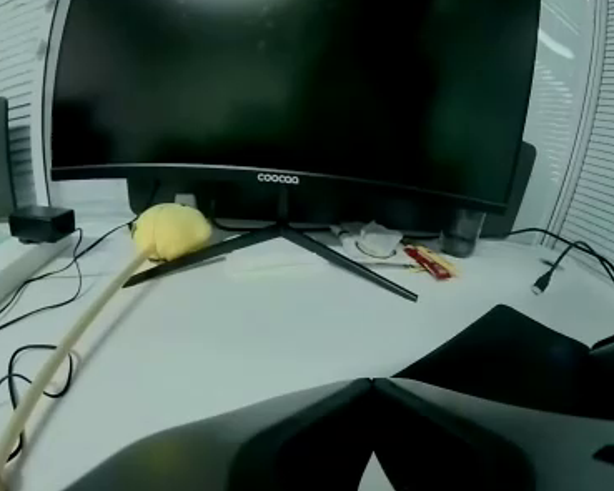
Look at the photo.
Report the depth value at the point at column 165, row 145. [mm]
The depth is 259 mm.
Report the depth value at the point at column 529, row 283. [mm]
The depth is 316 mm.
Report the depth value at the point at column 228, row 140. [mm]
The depth is 259 mm.
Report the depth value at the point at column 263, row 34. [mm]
The depth is 219 mm.
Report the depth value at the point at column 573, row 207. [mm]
The depth is 458 mm.
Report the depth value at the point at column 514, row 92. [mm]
The depth is 225 mm.
